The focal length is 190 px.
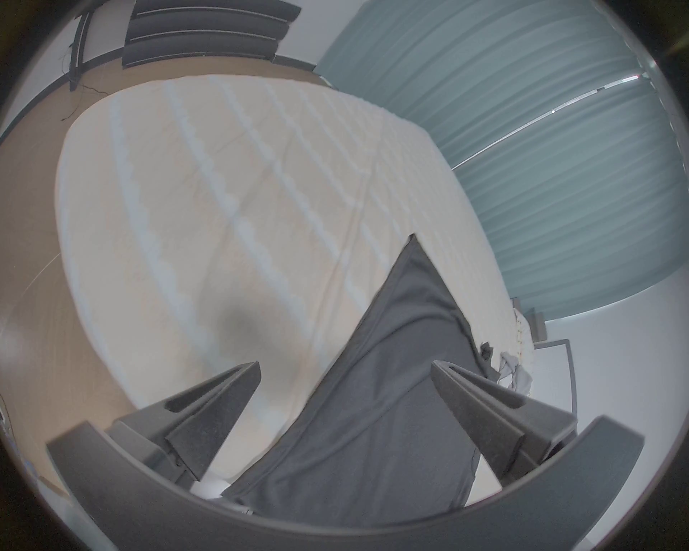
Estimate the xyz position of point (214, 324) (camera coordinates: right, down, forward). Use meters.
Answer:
(-0.097, 0.036, 0.121)

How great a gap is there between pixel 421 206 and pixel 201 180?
42.7 cm

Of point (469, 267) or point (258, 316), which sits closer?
point (258, 316)

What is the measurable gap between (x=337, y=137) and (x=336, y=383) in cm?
36.3

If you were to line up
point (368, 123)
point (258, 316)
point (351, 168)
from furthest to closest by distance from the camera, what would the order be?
point (368, 123), point (351, 168), point (258, 316)

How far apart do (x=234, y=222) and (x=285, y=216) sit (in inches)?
2.08

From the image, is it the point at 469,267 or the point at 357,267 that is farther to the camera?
the point at 469,267

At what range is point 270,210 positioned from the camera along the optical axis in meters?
0.174

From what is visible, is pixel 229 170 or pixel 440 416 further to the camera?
pixel 440 416

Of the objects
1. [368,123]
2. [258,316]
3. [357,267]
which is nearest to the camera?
[258,316]

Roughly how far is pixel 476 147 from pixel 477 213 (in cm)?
51.3

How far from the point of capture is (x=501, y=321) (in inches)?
27.72

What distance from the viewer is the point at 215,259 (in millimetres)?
132

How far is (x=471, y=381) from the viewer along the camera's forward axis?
6.3 centimetres

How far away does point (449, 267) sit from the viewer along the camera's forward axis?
407 millimetres

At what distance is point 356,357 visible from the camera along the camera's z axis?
0.601 ft

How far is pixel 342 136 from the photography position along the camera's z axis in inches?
11.45

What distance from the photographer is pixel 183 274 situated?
0.375 ft

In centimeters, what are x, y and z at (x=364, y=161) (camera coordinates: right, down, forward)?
(4.0, -21.1, 31.0)

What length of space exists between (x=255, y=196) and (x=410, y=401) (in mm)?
310

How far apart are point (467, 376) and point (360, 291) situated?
158 millimetres

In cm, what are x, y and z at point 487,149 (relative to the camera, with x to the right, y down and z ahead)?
(102.9, -90.2, 95.1)

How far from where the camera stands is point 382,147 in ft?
1.240
